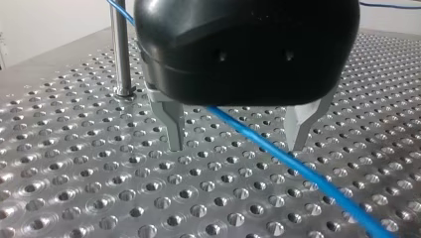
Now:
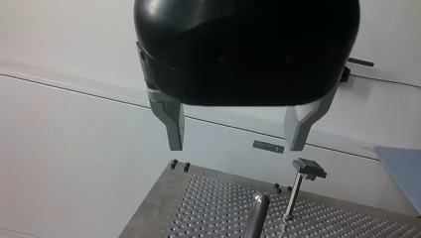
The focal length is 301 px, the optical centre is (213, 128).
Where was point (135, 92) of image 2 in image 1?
out of view
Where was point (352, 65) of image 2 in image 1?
out of view
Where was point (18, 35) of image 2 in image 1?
out of view
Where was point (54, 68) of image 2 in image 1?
out of view
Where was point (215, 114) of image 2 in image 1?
out of view
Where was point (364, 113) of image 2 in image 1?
out of view
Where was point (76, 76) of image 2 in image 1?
out of view
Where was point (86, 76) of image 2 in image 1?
out of view
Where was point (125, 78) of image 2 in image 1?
out of view
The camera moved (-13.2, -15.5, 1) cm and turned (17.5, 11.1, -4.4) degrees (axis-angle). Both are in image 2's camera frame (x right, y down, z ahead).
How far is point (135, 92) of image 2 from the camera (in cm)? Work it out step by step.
Match in image 1: out of view, so can't triangulate
Estimated depth ~ 127.1 cm
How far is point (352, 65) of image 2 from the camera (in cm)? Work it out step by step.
Match in image 1: out of view, so can't triangulate
Estimated depth ~ 130.0 cm
